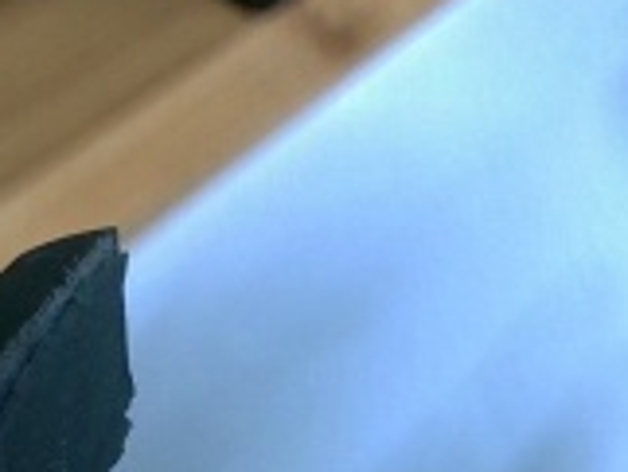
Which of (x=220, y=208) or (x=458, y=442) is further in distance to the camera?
(x=220, y=208)

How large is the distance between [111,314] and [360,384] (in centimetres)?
7.4

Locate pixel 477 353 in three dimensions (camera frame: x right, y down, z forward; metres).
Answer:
(0.032, 0.023, 0.164)

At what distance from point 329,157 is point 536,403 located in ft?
0.227

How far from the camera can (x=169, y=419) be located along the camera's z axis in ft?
0.509

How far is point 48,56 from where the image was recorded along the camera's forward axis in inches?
7.56

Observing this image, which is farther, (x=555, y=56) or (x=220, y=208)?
(x=555, y=56)

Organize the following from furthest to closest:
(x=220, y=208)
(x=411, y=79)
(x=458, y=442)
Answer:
(x=411, y=79) → (x=220, y=208) → (x=458, y=442)

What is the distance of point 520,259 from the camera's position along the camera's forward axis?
17.5cm

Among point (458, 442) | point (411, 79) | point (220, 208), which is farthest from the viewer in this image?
point (411, 79)

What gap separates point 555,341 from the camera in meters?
0.165

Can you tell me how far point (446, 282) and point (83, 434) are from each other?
99 millimetres

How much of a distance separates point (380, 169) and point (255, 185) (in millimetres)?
28

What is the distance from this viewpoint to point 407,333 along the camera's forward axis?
0.166 meters

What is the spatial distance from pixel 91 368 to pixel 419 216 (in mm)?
103

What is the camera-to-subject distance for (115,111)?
184mm

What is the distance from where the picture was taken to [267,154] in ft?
0.613

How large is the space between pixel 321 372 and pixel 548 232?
2.28 inches

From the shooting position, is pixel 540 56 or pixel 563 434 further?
pixel 540 56

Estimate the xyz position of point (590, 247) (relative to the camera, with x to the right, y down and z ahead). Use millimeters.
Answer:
(59, 2, 177)

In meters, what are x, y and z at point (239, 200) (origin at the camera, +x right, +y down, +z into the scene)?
(-0.016, -0.008, 0.181)

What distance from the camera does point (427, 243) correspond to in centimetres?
17.7

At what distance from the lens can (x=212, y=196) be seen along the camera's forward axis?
180mm
